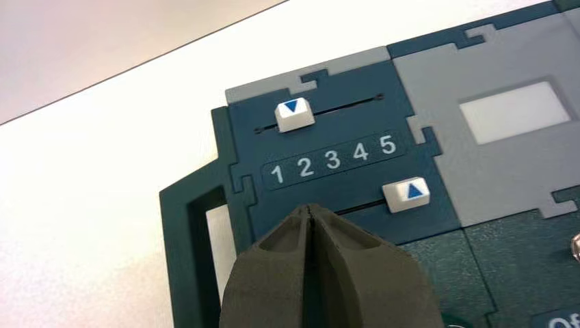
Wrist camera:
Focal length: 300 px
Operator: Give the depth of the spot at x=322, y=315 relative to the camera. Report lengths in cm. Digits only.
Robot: 13.7
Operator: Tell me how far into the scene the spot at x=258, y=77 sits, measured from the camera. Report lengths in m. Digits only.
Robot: 0.277
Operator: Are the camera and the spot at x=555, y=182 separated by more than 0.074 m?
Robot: Yes.
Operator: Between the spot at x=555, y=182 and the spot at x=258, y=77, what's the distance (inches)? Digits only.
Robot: 8.9
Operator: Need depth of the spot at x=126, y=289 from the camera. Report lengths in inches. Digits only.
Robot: 9.2
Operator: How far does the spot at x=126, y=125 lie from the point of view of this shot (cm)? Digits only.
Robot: 27.7
